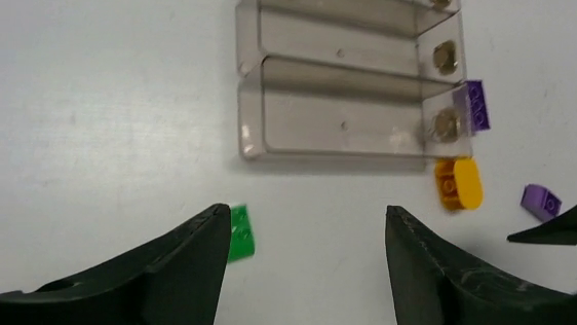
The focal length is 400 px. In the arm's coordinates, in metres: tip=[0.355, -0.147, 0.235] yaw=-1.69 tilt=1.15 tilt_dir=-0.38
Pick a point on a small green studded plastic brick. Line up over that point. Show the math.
Small green studded plastic brick: pixel (242, 244)
Going straight down, the gripper lands at: (184, 231)
Error right in the image ≈ 0.045 m
Error up in the image ≈ -0.011 m
Image right, in the arm's axes = (cos(yaw), sin(yaw)) = (cos(-1.69), sin(-1.69)) = (-0.119, -0.993)
Image up, in the arm's axes = (-sin(yaw), cos(yaw)) = (0.993, -0.119)
Move = error right · image right + error up · image up = 0.045 · (-0.119, -0.993) + (-0.011) · (0.993, -0.119) = (-0.016, -0.043) m
Target = tip + move = (0.355, -0.147) + (-0.016, -0.043) = (0.339, -0.190) m
Distance to move = √((-0.016)² + (-0.043)²) = 0.046 m
Already lined up (within 0.02 m)? 0.046 ≥ 0.02, so no
